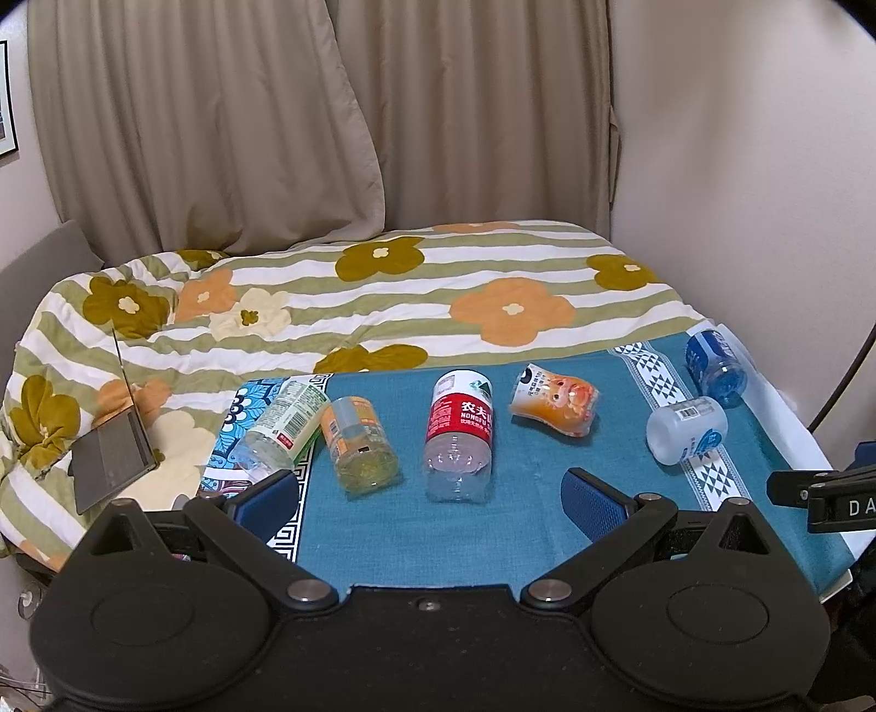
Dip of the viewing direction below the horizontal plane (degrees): 38°
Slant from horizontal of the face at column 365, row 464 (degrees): 85°
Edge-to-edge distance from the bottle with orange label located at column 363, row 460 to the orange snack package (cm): 13cm
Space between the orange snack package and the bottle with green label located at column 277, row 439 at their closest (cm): 19cm
